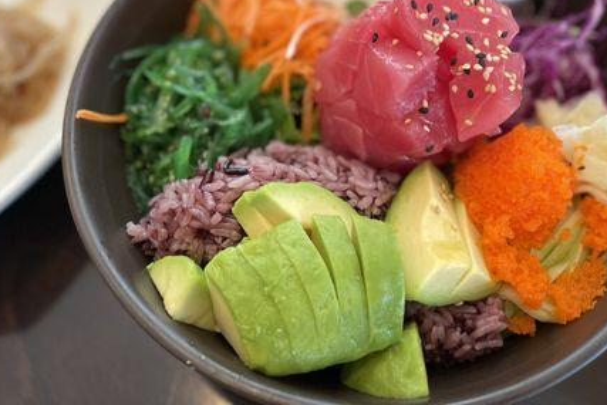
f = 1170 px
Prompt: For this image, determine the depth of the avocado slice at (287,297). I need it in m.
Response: 0.355 metres

